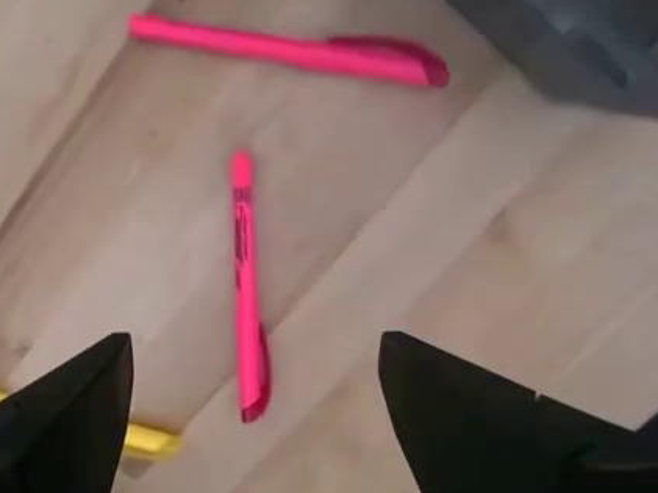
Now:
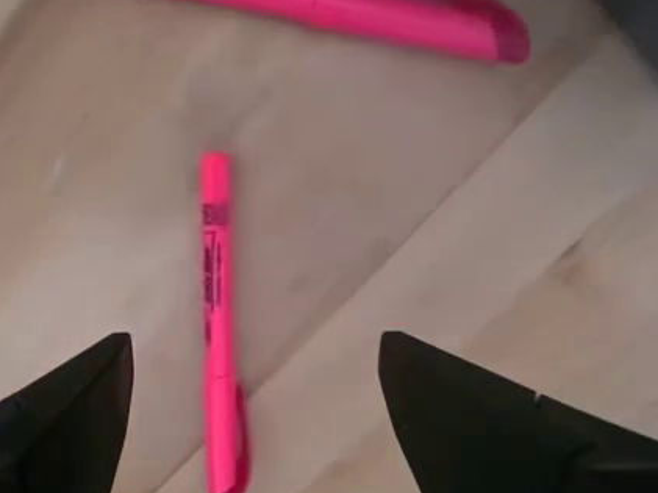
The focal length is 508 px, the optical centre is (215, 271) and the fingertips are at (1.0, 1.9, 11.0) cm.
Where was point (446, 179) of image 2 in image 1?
[402, 167]
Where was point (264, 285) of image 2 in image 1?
[278, 247]
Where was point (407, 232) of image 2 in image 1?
[378, 205]
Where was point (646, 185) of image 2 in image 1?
[543, 167]
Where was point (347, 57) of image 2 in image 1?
[329, 86]
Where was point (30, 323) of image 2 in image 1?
[112, 278]
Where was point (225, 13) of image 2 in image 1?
[246, 60]
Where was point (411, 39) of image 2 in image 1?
[370, 74]
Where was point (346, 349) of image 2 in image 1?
[339, 295]
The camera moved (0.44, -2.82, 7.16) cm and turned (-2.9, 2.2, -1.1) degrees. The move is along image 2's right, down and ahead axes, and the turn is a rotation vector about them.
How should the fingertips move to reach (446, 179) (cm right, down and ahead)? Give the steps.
In image 1: (402, 167)
Lens distortion: small
Corrected for the turn = (402, 167) rotated by (2.9, -2.2, 1.1) degrees = (384, 145)
Parallax in x = 384 − 446 = -62 px
Pixels from centre = 384 − 215 = 169 px
Depth = (focal length × move right − pixels from centre × move ahead) / parallax = (508 × 0.44 − 169 × 7.16) / (-62) = (223.52 − 1210.04) / (-62) = -986.52 / (-62) = 15.9 cm
Right of the camera = (x − centre x) × depth / focal length = (446 − 215) × 15.9 / 508 = 7.2 cm
Down from the camera = (y − centre y) × depth / focal length = (179 − 271) × 15.9 / 508 = -2.9 cm
Offset = (right, down, depth) − fingertips = (7.2, -2.9, 15.9) − (1.0, 1.9, 11.0) = (6.2, -4.8, 4.9) cm
Between the fingers? no
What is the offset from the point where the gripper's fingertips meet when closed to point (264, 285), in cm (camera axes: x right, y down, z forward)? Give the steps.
In image 1: (278, 247)
Lens distortion: small
Corrected for the turn = (278, 247) rotated by (2.9, -2.2, 1.1) degrees = (259, 222)
Parallax in y = 222 − 285 = -63 px
Pixels from centre = 222 − 271 = -49 px
Depth = (focal length × move down − pixels from centre × move ahead) / parallax = (508 × (-2.82) − (-49) × 7.16) / (-63) = (-1432.56 − (-350.84)) / (-63) = -1081.72 / (-63) = 17.2 cm
Right of the camera = (x − centre x) × depth / focal length = (264 − 215) × 17.2 / 508 = 1.7 cm
Down from the camera = (y − centre y) × depth / focal length = (285 − 271) × 17.2 / 508 = 0.5 cm
Offset = (right, down, depth) − fingertips = (1.7, 0.5, 17.2) − (1.0, 1.9, 11.0) = (0.7, -1.4, 6.2) cm
Between the fingers? no
